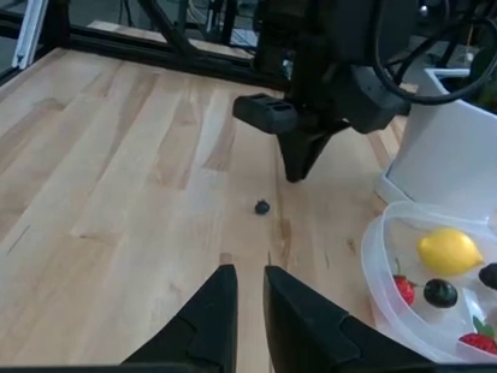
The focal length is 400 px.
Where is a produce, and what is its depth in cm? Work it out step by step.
Location: (449, 254)
Edge pixels: (425, 264), (470, 239)
Size in the image = sqrt((470 - 425)**2 + (264 - 239)**2) = 51 px
Real size ~ 4.5 cm
Distance from the camera = focal length * real size / size in the image = 400 * 4.5 / 51 = 35.3 cm
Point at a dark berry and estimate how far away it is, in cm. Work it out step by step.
Location: (442, 295)
Edge pixels: (424, 293), (457, 293)
Size in the image = 457 - 424 = 33 px
Real size ~ 2.6 cm
Distance from the camera = focal length * real size / size in the image = 400 * 2.6 / 33 = 31.5 cm
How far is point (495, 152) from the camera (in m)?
0.353
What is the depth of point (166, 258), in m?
0.334
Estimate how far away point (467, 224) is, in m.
0.413
